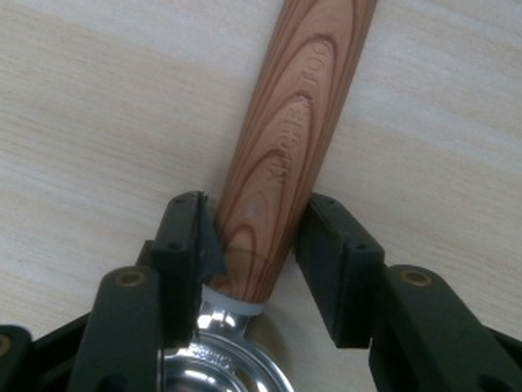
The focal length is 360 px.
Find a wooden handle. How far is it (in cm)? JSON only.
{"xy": [318, 38], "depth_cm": 7.9}
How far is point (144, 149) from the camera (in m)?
0.115
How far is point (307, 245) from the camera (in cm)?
9.0
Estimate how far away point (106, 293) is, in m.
0.063
